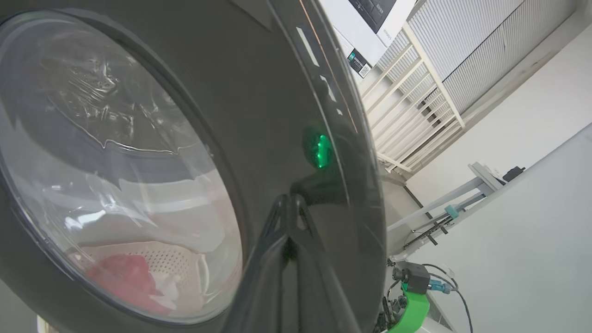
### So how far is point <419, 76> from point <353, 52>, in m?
~1.815 meters

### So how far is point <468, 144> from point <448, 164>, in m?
~0.260 meters

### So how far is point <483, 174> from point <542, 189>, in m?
~0.306 meters

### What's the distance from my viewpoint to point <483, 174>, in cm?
~131.9 centimeters

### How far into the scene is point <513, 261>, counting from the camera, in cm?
~109.4 centimeters

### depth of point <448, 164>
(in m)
~2.308 meters

